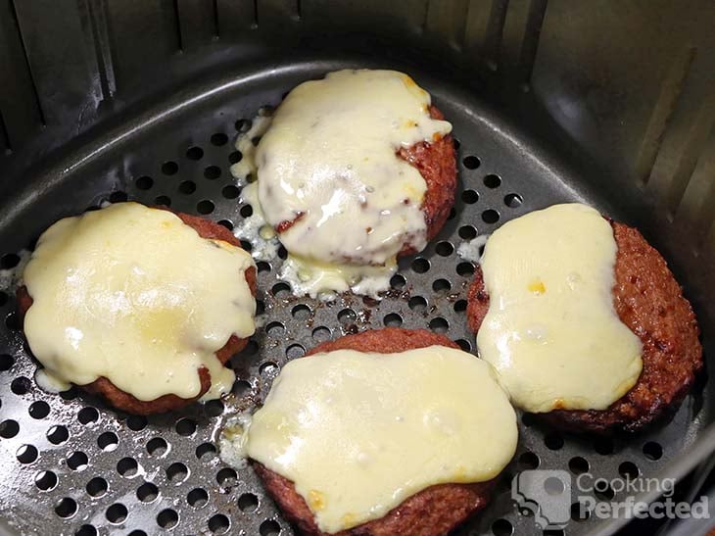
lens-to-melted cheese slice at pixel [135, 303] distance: 624mm.
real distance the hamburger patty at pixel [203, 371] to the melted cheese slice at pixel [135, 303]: 38mm.
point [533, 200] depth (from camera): 700mm.
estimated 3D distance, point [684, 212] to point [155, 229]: 220mm.
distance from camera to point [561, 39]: 685mm.
